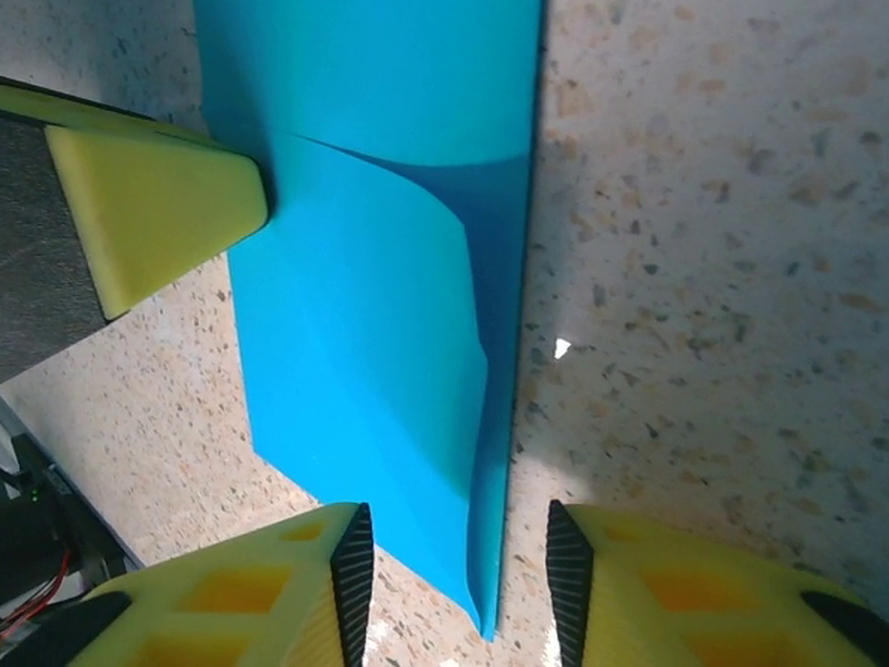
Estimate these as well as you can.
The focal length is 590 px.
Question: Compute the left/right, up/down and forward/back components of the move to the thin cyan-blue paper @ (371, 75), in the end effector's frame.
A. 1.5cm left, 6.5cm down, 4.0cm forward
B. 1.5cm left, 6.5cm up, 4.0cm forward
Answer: B. 1.5cm left, 6.5cm up, 4.0cm forward

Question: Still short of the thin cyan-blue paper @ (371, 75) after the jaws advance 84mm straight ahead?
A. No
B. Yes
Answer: A. No

